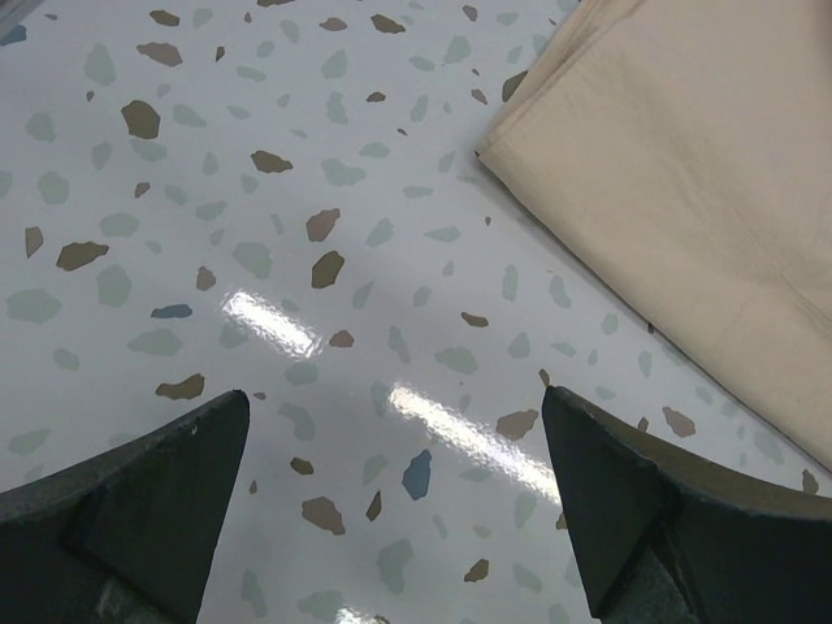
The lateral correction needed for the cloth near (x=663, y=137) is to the right.
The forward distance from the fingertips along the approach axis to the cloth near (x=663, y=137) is 0.17 m.
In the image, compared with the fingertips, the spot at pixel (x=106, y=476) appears lower.
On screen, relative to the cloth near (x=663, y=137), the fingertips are lower.
